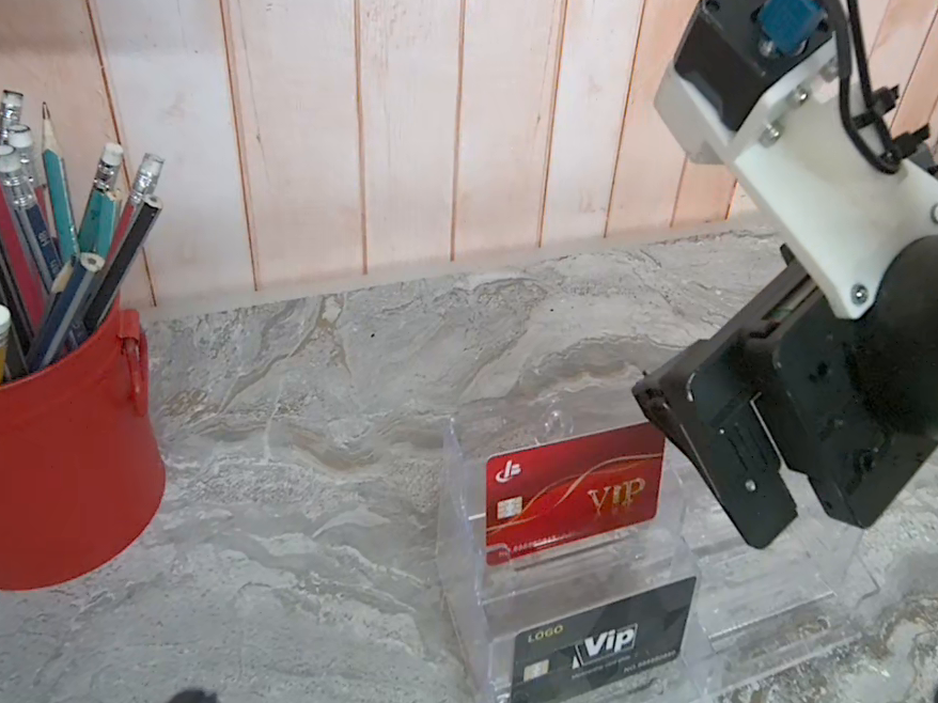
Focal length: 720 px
Could you estimate how far the red card at <575, 487> is from the camera? [centimetres] Round it.
31 cm
Quick question, how long is the red card at <575, 487>? [centimetres] Round it.
8 cm
